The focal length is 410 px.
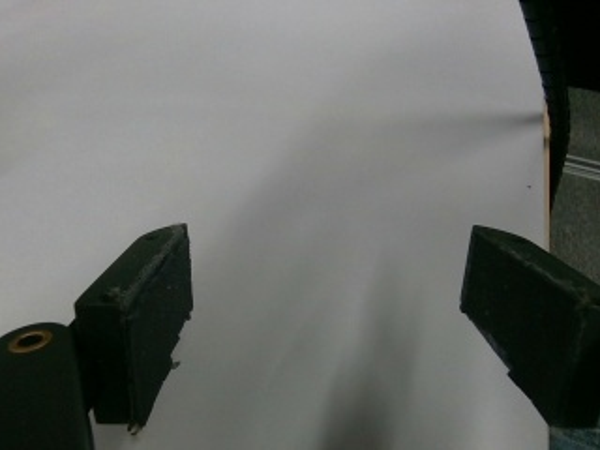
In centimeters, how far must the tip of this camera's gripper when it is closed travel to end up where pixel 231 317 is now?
6.2

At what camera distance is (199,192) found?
202 millimetres

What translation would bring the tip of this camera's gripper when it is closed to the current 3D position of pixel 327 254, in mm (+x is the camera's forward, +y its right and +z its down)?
(64, 4, 5)

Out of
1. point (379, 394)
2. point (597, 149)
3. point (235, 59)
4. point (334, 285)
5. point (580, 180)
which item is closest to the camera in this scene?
point (379, 394)

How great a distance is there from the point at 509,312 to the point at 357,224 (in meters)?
0.11

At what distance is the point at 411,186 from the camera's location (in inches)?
8.12

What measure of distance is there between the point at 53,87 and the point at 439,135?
24.8 cm

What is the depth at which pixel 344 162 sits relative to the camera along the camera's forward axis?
0.716 ft

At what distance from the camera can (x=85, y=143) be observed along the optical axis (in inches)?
8.90

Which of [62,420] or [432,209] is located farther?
[432,209]

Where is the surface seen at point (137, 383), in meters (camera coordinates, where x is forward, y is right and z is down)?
(0.068, -0.028, 0.027)

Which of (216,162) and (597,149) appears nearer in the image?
(216,162)

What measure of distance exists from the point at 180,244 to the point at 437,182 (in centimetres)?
15.5

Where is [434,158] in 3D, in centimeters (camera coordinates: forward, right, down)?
(22.1, 7.2, -3.6)

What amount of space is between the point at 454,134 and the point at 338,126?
0.219ft

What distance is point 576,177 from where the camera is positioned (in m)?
1.16

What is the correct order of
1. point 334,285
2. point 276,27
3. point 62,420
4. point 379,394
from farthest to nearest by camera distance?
point 276,27
point 334,285
point 379,394
point 62,420

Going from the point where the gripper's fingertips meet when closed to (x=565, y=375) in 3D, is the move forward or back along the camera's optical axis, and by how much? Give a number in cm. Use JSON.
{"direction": "back", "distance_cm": 4.4}

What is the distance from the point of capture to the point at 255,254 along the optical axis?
17.7 centimetres

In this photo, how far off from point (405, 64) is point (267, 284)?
0.668 ft

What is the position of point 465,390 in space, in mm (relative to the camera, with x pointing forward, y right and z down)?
(140, 57, 57)

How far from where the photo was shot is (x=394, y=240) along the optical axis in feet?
0.60

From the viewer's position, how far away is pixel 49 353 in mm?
61

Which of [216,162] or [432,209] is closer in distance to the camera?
[432,209]

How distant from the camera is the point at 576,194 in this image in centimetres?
111.7

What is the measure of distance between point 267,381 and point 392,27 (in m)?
0.30

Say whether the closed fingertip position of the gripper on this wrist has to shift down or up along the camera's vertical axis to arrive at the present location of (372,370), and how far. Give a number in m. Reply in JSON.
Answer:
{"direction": "down", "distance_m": 0.044}
